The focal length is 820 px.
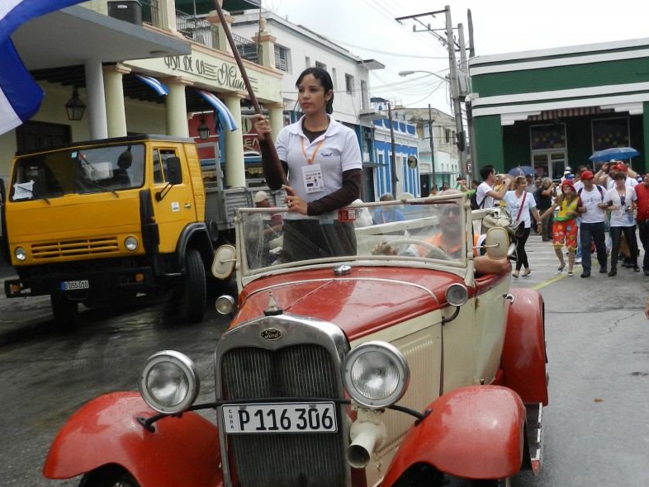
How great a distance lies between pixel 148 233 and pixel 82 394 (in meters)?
3.32

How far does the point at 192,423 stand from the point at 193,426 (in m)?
0.02

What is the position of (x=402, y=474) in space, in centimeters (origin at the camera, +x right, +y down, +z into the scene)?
(27, 80, 283)

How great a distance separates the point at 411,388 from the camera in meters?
3.28

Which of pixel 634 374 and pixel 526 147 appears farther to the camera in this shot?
pixel 526 147

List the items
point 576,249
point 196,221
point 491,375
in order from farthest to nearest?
point 576,249, point 196,221, point 491,375

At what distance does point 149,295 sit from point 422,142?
184 feet

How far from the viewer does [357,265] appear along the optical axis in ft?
12.9

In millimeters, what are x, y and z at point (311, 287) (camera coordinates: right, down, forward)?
(-58, 198, 3662)

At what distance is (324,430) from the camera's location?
115 inches

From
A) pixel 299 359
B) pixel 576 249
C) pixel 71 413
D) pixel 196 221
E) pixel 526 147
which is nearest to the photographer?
pixel 299 359

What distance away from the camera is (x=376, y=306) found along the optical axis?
3313mm

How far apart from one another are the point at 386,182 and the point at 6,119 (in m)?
42.5

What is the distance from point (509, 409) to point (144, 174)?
7.96m

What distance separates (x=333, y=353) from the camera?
2.89 m

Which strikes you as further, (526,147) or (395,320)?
(526,147)

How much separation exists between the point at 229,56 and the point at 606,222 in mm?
13589

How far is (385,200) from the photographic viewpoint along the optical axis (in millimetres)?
4292

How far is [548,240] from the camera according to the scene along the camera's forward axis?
22.4m

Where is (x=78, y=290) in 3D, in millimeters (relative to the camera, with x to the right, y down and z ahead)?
(-3046, 586, 10110)

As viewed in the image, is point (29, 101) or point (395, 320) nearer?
point (395, 320)

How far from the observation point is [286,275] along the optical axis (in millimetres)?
3988

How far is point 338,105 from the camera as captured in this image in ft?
130
